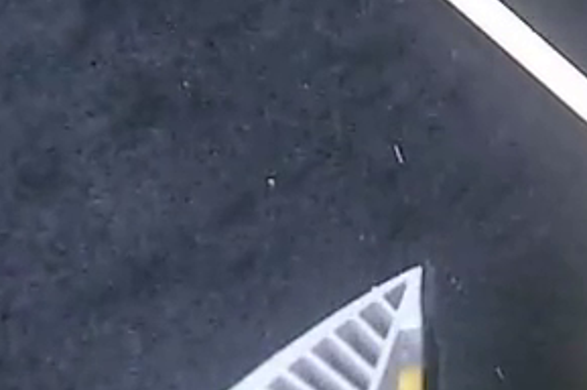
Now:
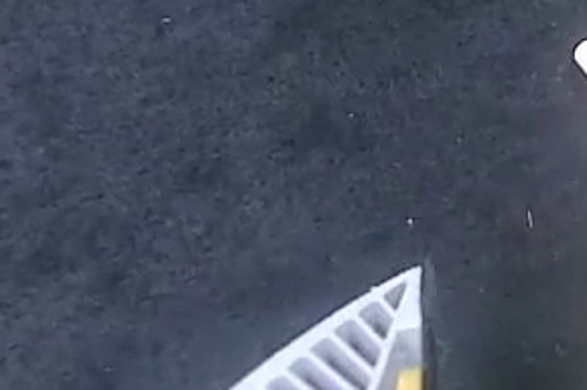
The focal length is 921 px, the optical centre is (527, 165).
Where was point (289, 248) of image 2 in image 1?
[148, 235]
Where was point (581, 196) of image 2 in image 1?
[449, 118]
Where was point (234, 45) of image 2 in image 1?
[46, 36]
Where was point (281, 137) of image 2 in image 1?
[115, 121]
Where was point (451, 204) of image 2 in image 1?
[311, 155]
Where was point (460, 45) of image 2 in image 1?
out of view
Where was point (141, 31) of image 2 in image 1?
out of view
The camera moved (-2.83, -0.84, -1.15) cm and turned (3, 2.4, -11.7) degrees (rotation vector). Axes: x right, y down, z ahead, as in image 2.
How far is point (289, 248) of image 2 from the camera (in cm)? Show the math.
In image 1: (148, 235)
Lens distortion: small
Corrected for the turn = (148, 235) rotated by (-3, -2.4, 11.7) degrees = (90, 201)
Disparity in x = 90 − 289 = -199 px
Pixels from centre = 90 − 527 = -437 px
Depth = (focal length × move right − pixels from centre × move ahead) ÷ disparity = (921 × (-2.83) − (-437) × (-1.15)) ÷ (-199) = (-2606.43 − 502.55) ÷ (-199) = -3108.98 ÷ (-199) = 15.6 cm
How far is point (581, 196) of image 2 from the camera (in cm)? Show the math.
In image 1: (449, 118)
Lens distortion: small
Corrected for the turn = (449, 118) rotated by (-3, -2.4, 11.7) degrees = (417, 147)
Disparity in x = 417 − 581 = -164 px
Pixels from centre = 417 − 527 = -110 px
Depth = (focal length × move right − pixels from centre × move ahead) ÷ disparity = (921 × (-2.83) − (-110) × (-1.15)) ÷ (-164) = (-2606.43 − 126.5) ÷ (-164) = -2732.93 ÷ (-164) = 16.7 cm
